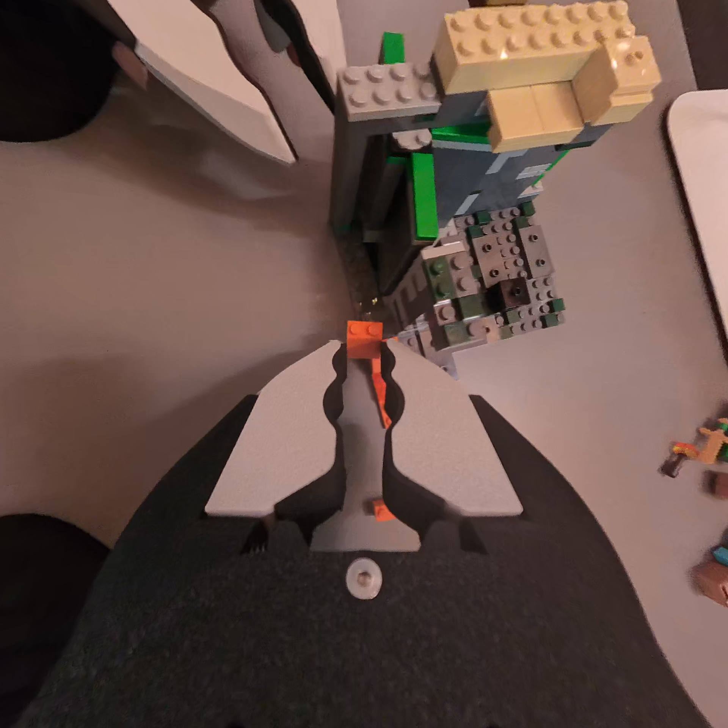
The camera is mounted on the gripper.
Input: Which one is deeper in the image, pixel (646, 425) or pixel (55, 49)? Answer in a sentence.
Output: Pixel (646, 425), it's more distant.
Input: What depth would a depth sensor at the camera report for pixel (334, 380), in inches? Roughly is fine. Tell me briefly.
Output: Estimated at 4 inches.
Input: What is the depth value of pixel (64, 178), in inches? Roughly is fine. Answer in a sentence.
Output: I'd estimate 6 inches.
